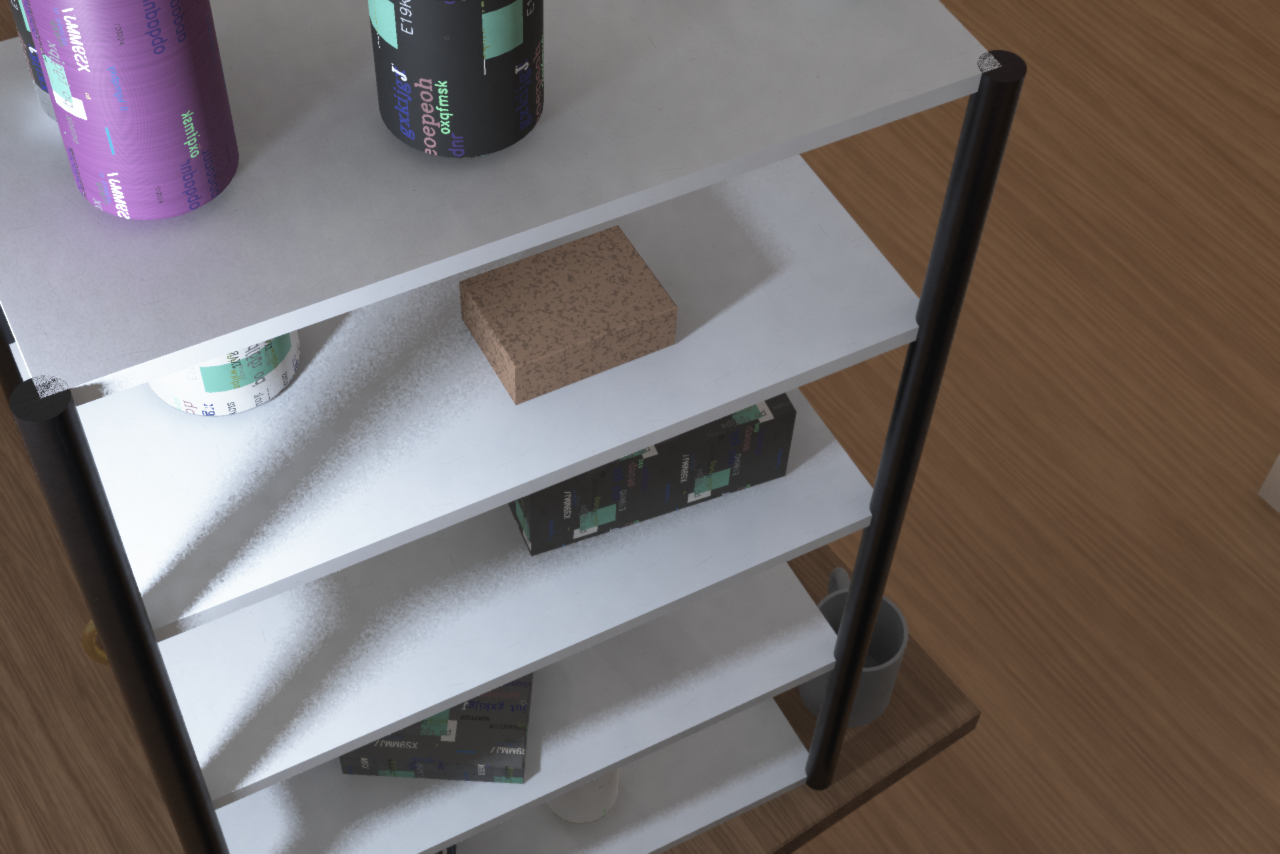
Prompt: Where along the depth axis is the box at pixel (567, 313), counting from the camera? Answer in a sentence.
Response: Relative to the camera, the box at pixel (567, 313) sits at a depth of 32.9 inches.

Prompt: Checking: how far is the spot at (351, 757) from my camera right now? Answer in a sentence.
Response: The camera's distance to the spot at (351, 757) comes out to 41.6 inches.

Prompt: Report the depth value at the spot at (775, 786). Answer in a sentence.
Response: Looking through the camera, the spot at (775, 786) is about 49.6 inches away.

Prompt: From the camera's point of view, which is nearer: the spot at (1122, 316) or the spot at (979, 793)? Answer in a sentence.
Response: Of the two, the spot at (1122, 316) and the spot at (979, 793), the one nearest the camera is the spot at (979, 793).

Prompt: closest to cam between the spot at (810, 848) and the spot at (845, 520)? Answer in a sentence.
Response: Between the spot at (810, 848) and the spot at (845, 520), the lens is nearest to the spot at (845, 520).

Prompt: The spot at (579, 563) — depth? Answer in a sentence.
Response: The spot at (579, 563) lies at roughly 38.5 inches from the camera.

